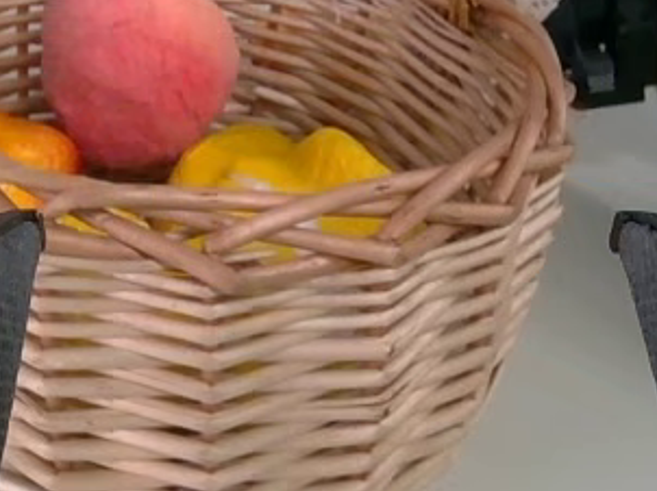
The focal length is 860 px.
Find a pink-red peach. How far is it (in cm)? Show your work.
Position in the image: (138, 68)
Opposite edges: (42, 67), (238, 67)
Span in pixels = 238 - 42 = 196 px
Real span ~ 6.5 cm
Depth = focal length * real span / span in pixels = 860 * 6.5 / 196 = 28.5 cm
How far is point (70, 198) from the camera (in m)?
0.163
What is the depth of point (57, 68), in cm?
27.6
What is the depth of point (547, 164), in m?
0.193
